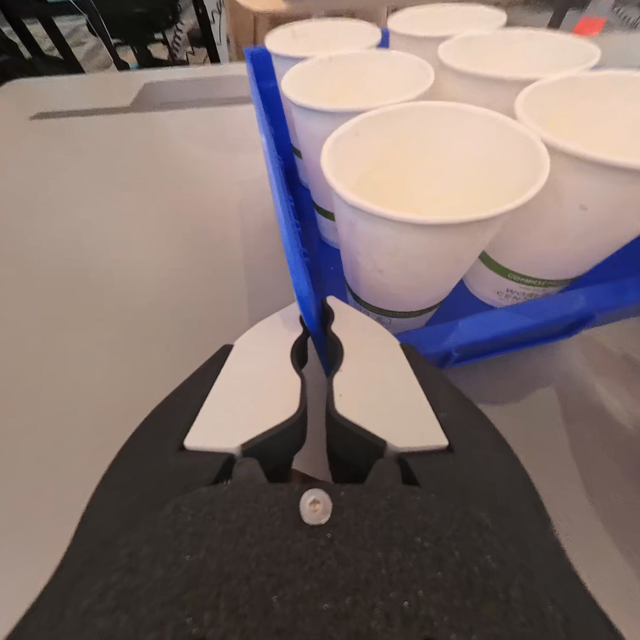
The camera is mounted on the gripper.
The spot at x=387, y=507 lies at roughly 4.9 cm from the camera.
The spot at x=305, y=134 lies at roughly 16.6 cm from the camera.
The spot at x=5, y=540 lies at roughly 14.5 cm from the camera.
